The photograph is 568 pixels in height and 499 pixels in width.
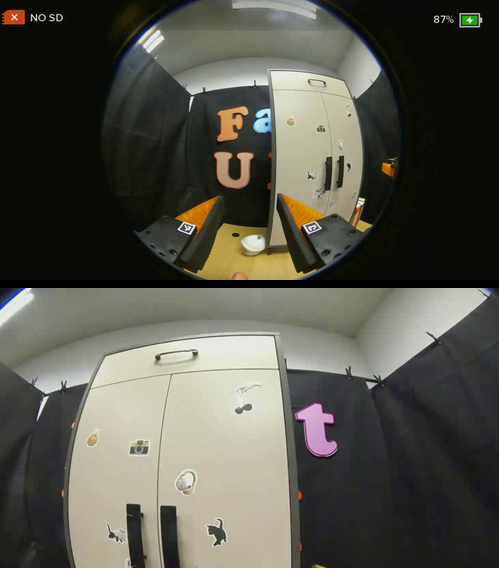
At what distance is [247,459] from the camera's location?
0.433m

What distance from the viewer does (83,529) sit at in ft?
1.141

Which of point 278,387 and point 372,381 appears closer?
point 278,387

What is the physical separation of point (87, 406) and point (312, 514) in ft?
3.253

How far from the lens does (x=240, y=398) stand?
505 millimetres

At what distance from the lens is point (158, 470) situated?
16.84 inches

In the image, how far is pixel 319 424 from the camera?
1104 mm

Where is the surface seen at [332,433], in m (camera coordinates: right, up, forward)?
(0.434, -0.017, 1.088)

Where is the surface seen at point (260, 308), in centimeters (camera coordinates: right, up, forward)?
(12.7, 166.0, 226.8)

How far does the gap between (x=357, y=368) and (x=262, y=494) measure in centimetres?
241.4

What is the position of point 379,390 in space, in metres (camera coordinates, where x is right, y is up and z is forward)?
(0.829, 0.316, 1.226)

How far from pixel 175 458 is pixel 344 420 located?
0.978 metres

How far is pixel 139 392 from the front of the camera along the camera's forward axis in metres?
0.522

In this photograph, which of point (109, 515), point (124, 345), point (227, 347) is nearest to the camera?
point (109, 515)

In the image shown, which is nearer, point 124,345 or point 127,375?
point 127,375

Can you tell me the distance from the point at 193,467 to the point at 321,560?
2.613 feet

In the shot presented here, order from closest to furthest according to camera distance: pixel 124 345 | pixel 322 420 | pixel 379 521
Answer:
pixel 379 521
pixel 322 420
pixel 124 345

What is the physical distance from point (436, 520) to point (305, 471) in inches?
27.05

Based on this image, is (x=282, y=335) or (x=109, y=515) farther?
(x=282, y=335)

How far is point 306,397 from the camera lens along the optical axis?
1.203m

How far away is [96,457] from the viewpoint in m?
0.434

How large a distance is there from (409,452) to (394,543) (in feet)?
1.722

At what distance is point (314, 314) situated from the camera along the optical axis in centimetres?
231.8
